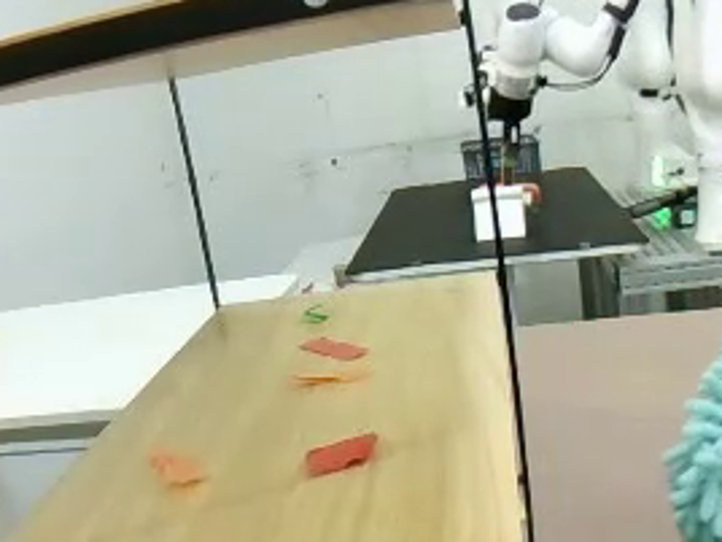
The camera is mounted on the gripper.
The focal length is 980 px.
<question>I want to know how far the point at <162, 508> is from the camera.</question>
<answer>Roughly 0.363 m</answer>
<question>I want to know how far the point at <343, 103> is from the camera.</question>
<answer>Roughly 3.432 m</answer>
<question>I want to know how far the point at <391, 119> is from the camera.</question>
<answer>Roughly 3.430 m</answer>
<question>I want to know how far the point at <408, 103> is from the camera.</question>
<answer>Roughly 3.418 m</answer>
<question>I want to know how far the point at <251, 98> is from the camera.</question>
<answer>Roughly 3.453 m</answer>
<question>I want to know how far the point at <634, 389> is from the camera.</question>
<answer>Roughly 0.859 m</answer>
